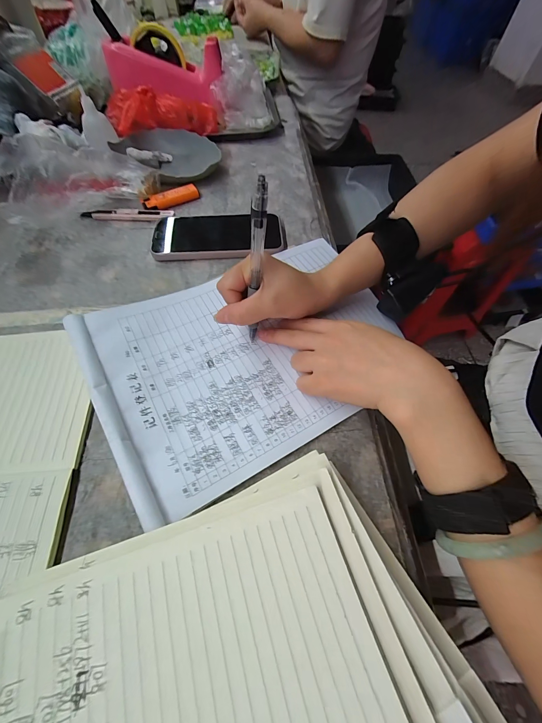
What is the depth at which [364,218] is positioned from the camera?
40.47 inches

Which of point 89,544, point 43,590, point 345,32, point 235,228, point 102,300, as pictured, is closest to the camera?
point 43,590

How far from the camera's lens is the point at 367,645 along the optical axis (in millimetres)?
146

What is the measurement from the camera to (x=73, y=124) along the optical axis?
1.464 ft

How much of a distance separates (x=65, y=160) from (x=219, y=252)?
0.710 feet

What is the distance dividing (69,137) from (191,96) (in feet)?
0.778

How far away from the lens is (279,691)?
0.456 ft

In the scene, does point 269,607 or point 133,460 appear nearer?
point 269,607

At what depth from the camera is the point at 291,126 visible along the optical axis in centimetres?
56.5

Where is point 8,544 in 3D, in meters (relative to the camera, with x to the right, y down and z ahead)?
(-0.181, 0.126, 0.199)

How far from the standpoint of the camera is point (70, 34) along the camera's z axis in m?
0.502

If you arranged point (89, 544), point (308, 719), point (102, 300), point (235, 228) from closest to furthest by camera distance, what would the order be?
point (308, 719) → point (89, 544) → point (102, 300) → point (235, 228)

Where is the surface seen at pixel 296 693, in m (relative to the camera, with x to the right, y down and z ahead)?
(0.012, 0.159, 0.139)

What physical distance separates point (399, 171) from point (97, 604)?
4.080 ft

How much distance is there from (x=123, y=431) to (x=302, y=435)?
14.3cm

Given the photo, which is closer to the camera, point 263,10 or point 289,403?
point 289,403

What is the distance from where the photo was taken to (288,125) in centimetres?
56.4

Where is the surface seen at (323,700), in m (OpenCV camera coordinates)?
(0.025, 0.160, 0.136)

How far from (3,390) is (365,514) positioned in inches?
13.13

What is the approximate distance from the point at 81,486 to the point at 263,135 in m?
0.591

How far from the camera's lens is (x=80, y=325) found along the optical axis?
269 millimetres

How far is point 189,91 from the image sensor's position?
0.523 metres

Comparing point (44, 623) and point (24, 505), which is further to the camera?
point (24, 505)
